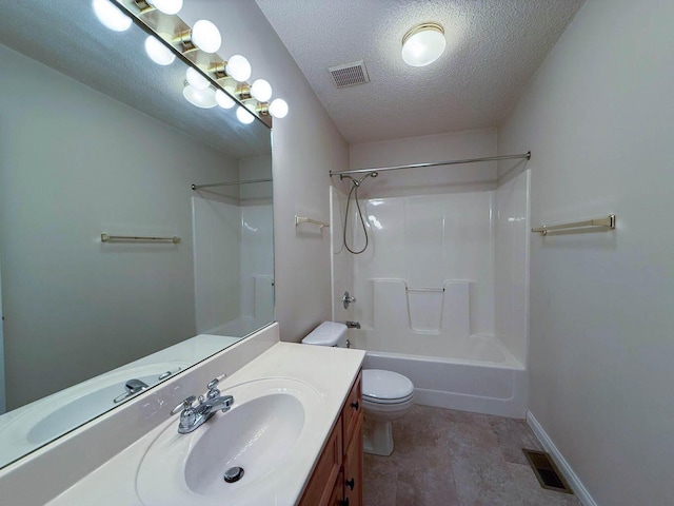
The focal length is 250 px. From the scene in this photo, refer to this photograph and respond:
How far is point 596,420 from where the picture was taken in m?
1.18

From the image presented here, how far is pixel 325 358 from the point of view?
3.63 feet

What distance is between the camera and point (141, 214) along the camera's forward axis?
76 cm

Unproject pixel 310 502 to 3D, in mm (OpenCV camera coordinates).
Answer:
(-64, 597, 596)

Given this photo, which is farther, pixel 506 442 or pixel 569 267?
pixel 506 442

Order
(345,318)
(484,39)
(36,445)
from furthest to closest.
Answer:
(345,318)
(484,39)
(36,445)

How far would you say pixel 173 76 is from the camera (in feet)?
2.88

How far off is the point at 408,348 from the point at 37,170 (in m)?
2.84

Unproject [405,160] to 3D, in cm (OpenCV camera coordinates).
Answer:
(78, -104, 279)

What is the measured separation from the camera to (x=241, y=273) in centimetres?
122

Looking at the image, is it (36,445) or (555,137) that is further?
(555,137)

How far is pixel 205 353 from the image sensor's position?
3.04 feet

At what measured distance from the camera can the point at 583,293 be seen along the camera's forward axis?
126cm

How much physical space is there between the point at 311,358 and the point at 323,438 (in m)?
0.47

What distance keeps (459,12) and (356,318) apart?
265 centimetres

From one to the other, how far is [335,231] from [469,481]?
1952 mm

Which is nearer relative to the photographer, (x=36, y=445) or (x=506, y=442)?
(x=36, y=445)

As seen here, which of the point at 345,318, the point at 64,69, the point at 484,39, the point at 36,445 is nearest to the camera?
the point at 36,445

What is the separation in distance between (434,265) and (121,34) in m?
2.74

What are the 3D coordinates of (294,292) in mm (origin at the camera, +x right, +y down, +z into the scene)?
(-271, 251, 1578)

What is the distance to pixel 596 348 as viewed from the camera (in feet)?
3.87

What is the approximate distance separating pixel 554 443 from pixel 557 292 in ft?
3.08

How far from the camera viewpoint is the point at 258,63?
1.27 m
